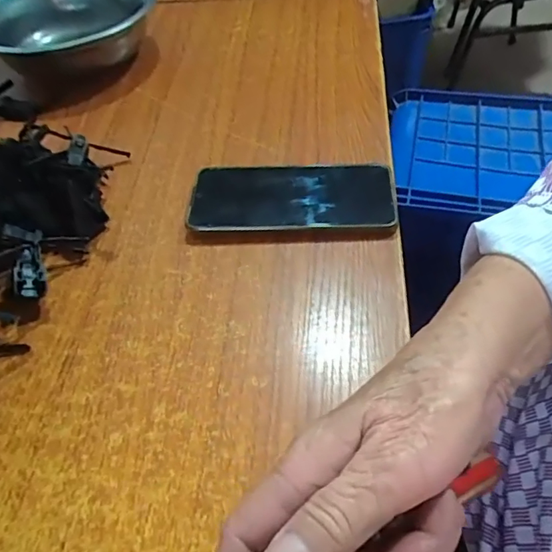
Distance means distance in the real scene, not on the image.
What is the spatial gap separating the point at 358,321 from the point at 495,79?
1.38 metres

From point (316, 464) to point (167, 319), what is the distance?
198 millimetres

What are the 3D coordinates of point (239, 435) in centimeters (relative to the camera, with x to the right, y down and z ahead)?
(-2.1, 9.4, 29.2)

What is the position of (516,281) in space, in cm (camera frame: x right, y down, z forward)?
(10.8, 0.3, 22.5)

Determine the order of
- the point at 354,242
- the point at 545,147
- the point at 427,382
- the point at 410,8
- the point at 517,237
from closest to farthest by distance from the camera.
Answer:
the point at 427,382
the point at 517,237
the point at 354,242
the point at 545,147
the point at 410,8

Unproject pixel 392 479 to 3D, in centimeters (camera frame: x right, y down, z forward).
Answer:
(3.9, 6.8, 16.4)

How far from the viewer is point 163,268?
1.257ft

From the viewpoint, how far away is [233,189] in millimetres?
421

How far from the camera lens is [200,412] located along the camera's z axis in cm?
30.4

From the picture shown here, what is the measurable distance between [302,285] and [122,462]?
16.9 centimetres

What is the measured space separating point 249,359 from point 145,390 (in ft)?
0.23

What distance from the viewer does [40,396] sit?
1.048ft

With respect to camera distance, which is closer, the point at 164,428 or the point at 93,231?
the point at 164,428

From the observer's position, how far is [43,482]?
28.2 centimetres

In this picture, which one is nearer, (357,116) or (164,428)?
(164,428)

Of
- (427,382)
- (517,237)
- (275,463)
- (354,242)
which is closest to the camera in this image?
(427,382)

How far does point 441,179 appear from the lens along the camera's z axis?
0.73m

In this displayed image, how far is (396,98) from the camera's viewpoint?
871 millimetres

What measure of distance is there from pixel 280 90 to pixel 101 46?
0.20 metres

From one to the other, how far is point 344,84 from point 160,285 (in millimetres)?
298

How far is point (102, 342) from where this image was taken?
13.48 inches

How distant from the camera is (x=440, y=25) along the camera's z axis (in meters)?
1.73

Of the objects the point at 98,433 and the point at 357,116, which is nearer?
the point at 98,433
